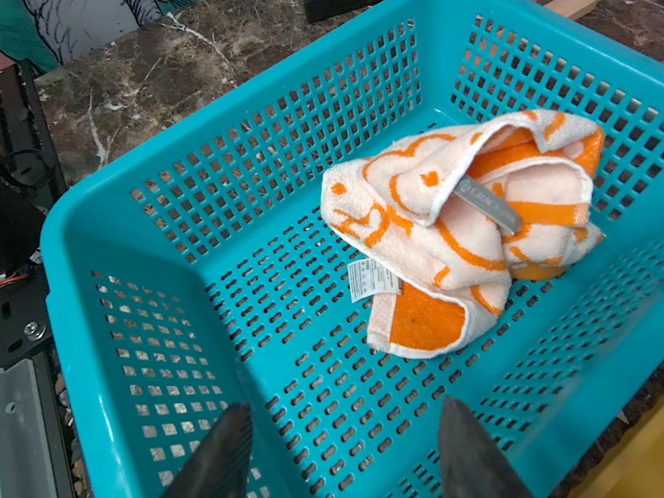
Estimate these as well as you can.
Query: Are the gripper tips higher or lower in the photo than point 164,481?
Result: higher
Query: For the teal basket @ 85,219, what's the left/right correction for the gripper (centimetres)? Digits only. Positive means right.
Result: -16.0
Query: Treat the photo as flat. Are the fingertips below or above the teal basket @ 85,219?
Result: below
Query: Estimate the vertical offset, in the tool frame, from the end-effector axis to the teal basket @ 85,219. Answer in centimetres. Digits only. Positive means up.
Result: -2.4
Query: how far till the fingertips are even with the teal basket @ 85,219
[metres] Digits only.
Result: 0.141
